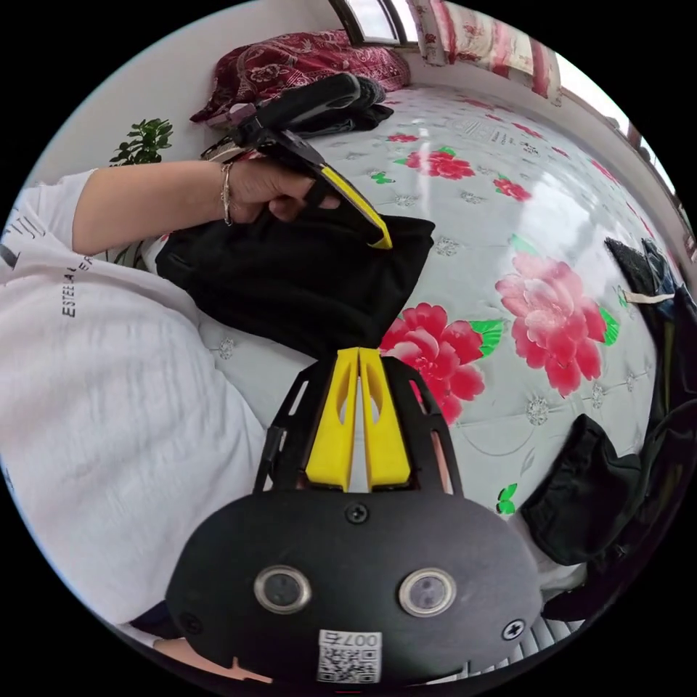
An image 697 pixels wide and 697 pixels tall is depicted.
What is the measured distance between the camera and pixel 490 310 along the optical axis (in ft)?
0.73

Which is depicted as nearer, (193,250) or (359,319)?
(359,319)

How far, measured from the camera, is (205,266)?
1.026ft

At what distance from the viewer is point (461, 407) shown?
0.21 metres

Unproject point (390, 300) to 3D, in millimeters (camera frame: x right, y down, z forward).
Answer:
(50, -67, 239)

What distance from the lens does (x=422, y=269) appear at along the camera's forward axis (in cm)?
25.8

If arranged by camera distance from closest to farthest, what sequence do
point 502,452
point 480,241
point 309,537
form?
point 309,537 → point 502,452 → point 480,241

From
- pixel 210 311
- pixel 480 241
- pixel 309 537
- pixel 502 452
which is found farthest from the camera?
pixel 210 311

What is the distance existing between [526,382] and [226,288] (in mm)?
460

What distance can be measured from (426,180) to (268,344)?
1.417 ft

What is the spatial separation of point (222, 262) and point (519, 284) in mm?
486

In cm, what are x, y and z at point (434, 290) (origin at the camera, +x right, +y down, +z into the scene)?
(11.2, -8.7, 24.7)

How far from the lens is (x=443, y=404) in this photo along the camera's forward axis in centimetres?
21.3

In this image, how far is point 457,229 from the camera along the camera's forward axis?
26.0cm

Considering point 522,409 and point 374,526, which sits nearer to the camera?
point 374,526

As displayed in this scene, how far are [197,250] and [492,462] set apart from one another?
0.63m

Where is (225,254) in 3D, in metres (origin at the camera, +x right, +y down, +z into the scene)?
(-0.232, -0.189, 0.311)

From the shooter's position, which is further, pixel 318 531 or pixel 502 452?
pixel 502 452

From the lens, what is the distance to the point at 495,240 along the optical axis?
0.24 meters

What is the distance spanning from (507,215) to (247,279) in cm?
46.7

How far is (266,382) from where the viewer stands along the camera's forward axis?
263 millimetres

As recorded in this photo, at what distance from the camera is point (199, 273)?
0.32m

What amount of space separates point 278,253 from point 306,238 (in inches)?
1.94
